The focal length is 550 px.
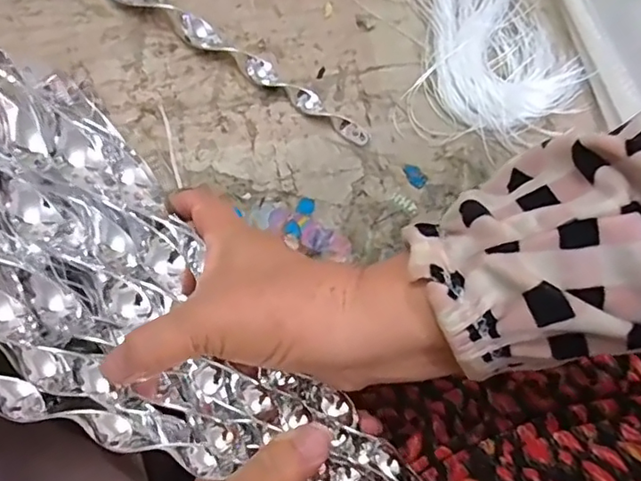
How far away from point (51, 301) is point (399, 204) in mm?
204

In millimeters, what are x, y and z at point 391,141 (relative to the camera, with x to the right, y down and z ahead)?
(43, -62, 355)

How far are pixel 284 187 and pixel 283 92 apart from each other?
64 mm

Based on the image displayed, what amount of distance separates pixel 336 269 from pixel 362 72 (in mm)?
185

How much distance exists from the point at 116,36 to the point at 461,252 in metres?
0.276

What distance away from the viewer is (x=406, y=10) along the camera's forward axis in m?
0.381

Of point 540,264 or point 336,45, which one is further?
point 336,45

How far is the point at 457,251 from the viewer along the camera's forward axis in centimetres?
20.8

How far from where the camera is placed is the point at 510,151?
14.03 inches

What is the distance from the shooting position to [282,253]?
0.779 feet

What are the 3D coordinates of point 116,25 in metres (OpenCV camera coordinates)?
(-0.136, -0.142, 0.359)

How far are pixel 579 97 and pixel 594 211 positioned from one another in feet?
0.714

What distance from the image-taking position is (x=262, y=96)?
1.162 feet

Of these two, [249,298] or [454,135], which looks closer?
[249,298]

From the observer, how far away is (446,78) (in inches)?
14.37

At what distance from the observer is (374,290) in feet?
0.703

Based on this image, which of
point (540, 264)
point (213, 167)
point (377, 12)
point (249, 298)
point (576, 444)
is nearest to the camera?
point (540, 264)

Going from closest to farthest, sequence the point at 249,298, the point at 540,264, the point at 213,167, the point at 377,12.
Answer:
the point at 540,264, the point at 249,298, the point at 213,167, the point at 377,12

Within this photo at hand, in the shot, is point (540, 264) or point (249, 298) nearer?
point (540, 264)

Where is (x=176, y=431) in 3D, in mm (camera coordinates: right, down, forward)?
(-68, 90, 252)

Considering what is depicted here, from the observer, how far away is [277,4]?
37.8 centimetres

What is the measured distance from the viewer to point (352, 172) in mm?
346

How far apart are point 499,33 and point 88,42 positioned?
0.883 ft
